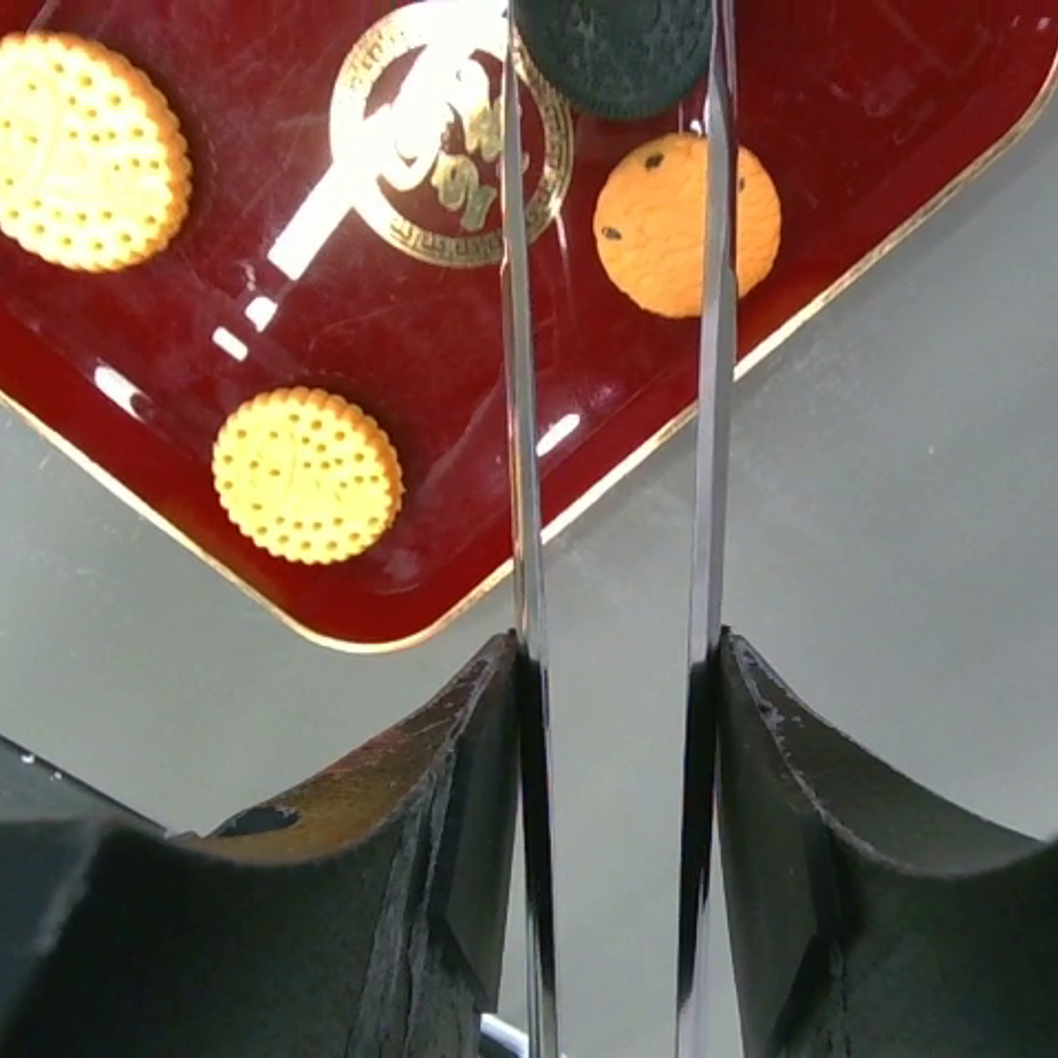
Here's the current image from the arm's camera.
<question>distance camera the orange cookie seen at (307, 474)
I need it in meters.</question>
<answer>0.223 meters</answer>
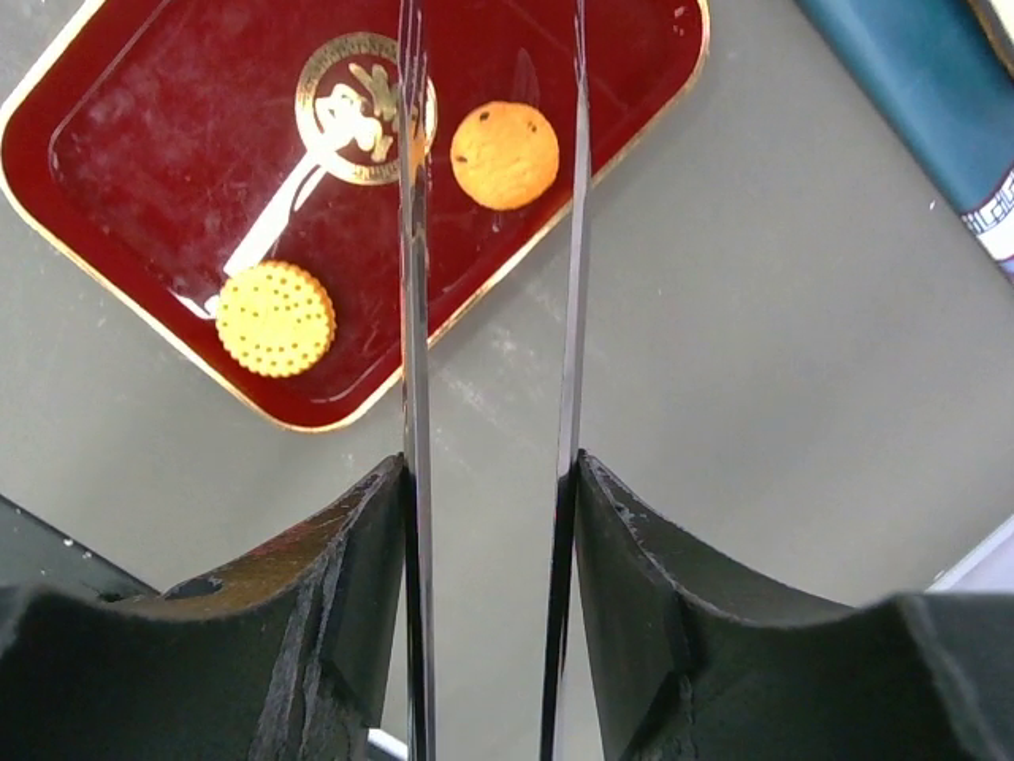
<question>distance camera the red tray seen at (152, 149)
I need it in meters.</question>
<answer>0.242 meters</answer>
